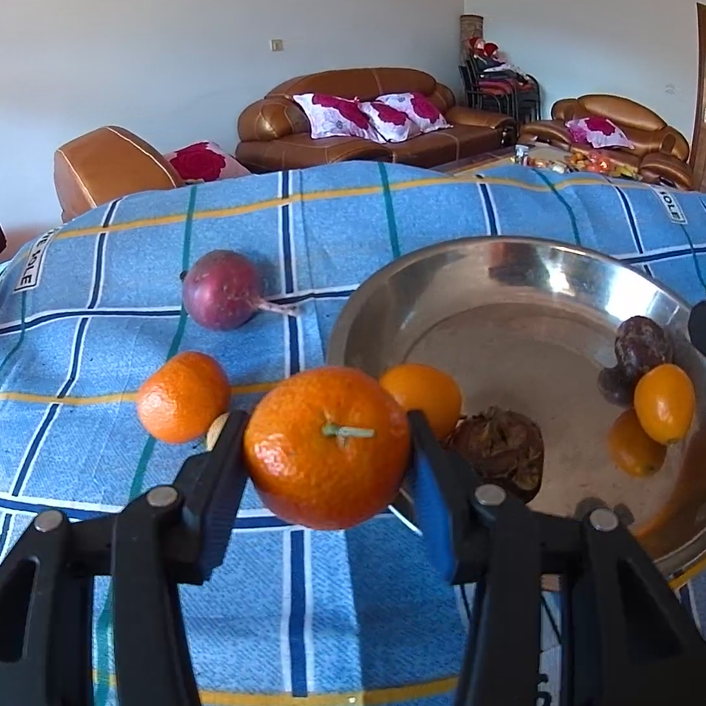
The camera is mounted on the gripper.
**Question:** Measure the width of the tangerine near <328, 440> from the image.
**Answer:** 4.3 cm

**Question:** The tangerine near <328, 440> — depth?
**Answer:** 9.1 cm

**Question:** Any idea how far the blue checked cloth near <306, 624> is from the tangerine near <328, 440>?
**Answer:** 8.1 cm

